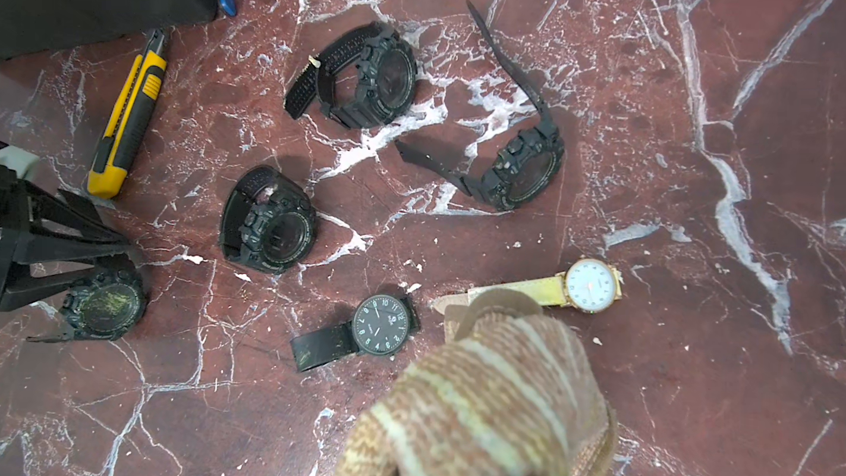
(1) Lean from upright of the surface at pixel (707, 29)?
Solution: 90°
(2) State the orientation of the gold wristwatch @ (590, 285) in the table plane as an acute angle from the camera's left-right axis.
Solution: 1°
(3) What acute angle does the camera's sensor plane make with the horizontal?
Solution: 20°
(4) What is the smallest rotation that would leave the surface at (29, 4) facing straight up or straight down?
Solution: 84°
